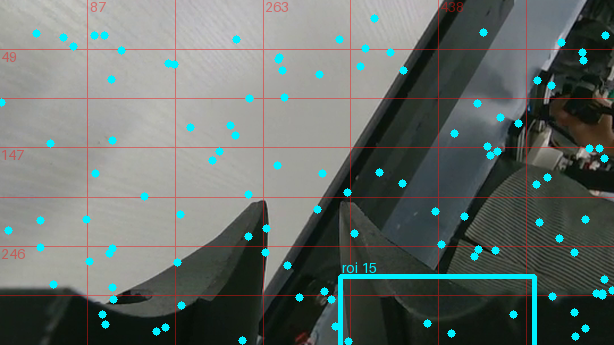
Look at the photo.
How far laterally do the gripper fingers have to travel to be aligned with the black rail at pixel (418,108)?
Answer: 11.8 cm to the right
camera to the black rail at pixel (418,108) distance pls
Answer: 45.5 cm
